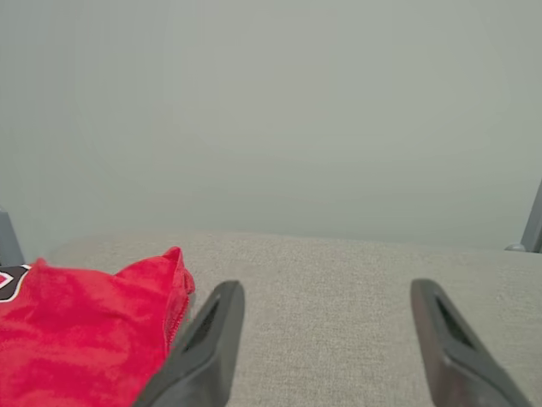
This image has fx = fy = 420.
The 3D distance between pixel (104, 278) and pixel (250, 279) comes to 11.8 cm.
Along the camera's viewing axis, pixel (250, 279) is 36.5 cm out.
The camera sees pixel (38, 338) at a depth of 26.5 cm.
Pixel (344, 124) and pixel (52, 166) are 52.1 cm apart.
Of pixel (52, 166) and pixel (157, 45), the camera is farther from pixel (52, 166).
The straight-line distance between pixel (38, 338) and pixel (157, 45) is 53.7 cm.
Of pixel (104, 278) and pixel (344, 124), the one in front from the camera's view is pixel (104, 278).
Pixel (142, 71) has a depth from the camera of 71.7 cm.
